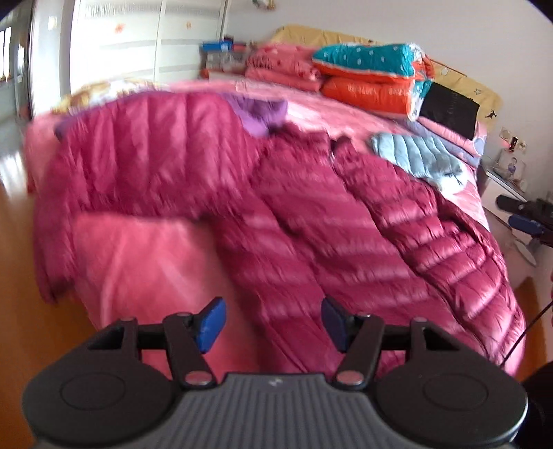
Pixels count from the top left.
<question>Estimate how far from the lens the spot at pixel 418,309 is. [centimetres] Just the number.</question>
<answer>25.4</answer>
<question>Identify the one closer to the camera: the spot at pixel 452,153 or the spot at pixel 219,56.</question>
<answer>spot at pixel 452,153</answer>
<question>please estimate depth for the spot at pixel 427,219
[centimetres] Just the number.</question>
<answer>39.5</answer>
<question>Estimate the distance that separates the spot at pixel 427,219 and the spot at pixel 418,309. [centimetres] Just the number.</question>
<answer>21.0</answer>
<question>Which is nearer in depth, the spot at pixel 462,177 or the spot at pixel 459,94?</question>
<answer>spot at pixel 462,177</answer>
<question>Next, the distance between the spot at pixel 459,94 and the spot at pixel 452,153. [centimetres] Just the number.</question>
<answer>40.8</answer>
